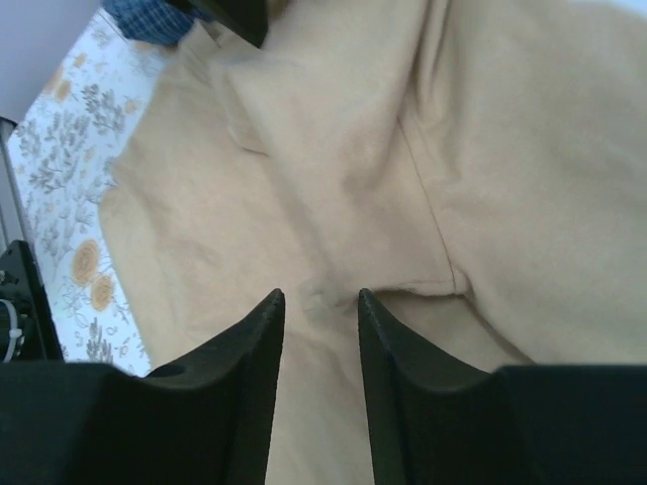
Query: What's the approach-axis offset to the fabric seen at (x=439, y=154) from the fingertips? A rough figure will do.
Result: 0.08 m.
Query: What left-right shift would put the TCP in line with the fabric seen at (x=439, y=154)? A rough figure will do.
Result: 0.06 m to the right.
